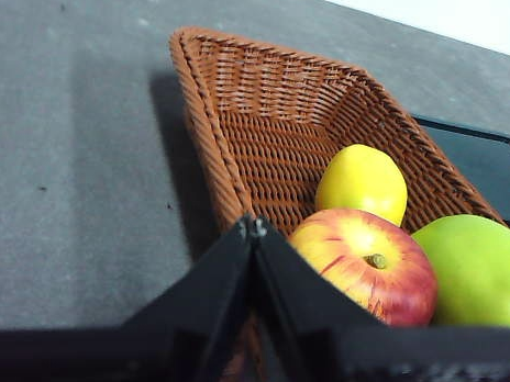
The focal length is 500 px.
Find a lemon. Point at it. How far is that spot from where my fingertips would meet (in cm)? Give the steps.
Where the fingertips would meet: pixel (256, 251), depth ≈ 12.3 cm
Lemon: pixel (362, 183), depth ≈ 29.6 cm
Forward = object depth − fingertip depth = 29.6 − 12.3 = 17.3 cm
Right of the fingertips ≈ 6.4 cm
Down from the fingertips ≈ 0.2 cm
Total distance = √(forward² + right² + down²) = √(17.3² + 6.4² + 0.2²) = 18.4 cm
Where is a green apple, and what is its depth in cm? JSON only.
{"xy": [486, 274], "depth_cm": 23.5}
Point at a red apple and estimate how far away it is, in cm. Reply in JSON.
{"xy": [367, 266], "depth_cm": 21.5}
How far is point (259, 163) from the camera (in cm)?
36.4
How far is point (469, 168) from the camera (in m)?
0.512
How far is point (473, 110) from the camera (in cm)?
66.8
